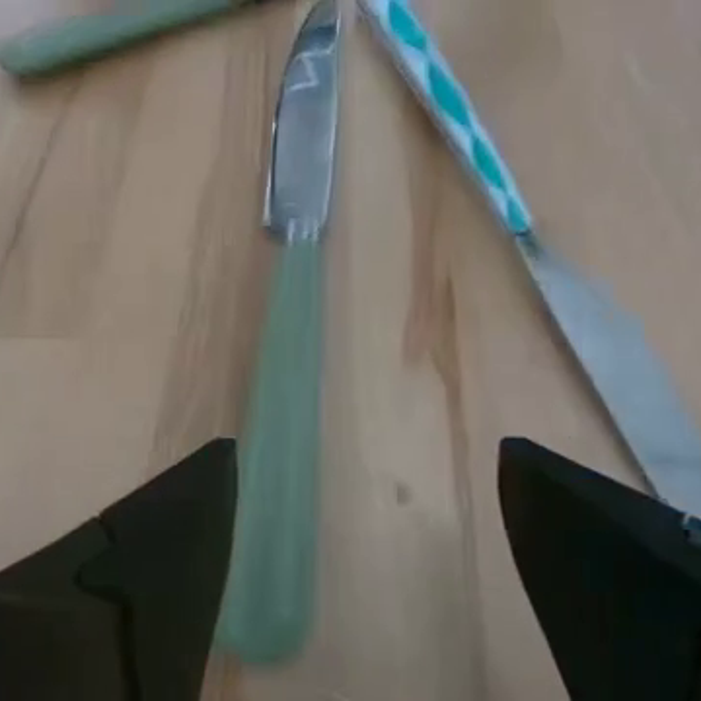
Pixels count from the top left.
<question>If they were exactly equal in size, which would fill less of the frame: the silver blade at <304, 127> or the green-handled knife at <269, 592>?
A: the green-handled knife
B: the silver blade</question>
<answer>B</answer>
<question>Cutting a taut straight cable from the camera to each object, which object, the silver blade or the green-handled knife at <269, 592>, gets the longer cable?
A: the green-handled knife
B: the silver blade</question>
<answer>B</answer>
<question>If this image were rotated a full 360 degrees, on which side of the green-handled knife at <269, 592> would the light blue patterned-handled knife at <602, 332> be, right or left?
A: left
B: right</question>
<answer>B</answer>
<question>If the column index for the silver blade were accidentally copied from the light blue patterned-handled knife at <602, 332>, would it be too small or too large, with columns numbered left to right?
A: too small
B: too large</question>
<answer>B</answer>
